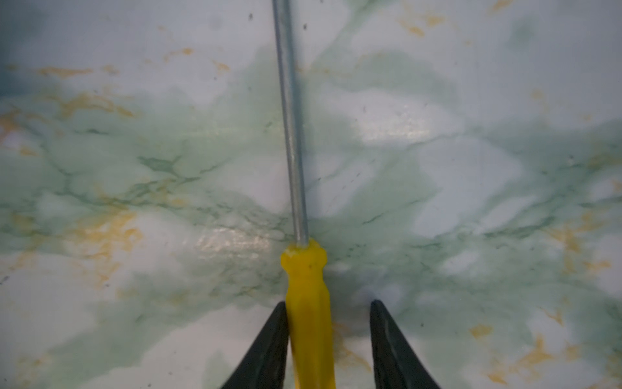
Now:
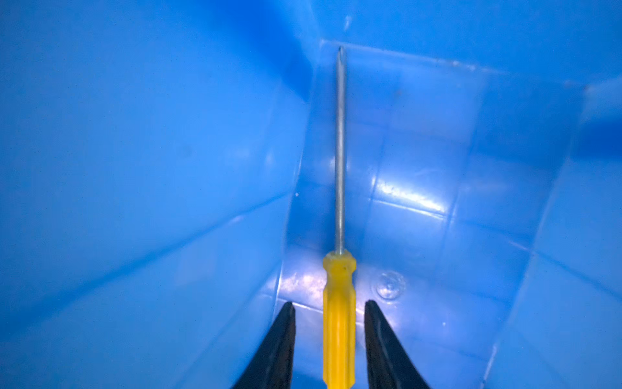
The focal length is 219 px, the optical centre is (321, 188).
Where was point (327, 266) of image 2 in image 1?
moved
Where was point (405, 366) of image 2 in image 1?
on the gripper
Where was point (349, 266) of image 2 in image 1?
moved
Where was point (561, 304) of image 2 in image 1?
out of view
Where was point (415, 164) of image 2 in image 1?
out of view
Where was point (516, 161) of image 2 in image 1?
out of view
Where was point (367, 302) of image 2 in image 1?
on the gripper
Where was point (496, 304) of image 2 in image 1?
out of view
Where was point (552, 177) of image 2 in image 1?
out of view
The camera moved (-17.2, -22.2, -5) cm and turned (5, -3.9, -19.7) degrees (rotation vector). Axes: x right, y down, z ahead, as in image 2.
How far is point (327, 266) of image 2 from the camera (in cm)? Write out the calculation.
Match in image 1: it moved, so can't triangulate
Depth by eye ≈ 11.7 cm
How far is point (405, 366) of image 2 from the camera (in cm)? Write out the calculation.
Match in image 1: it moves with the camera, so can't triangulate
Depth by eye ≈ 6.4 cm
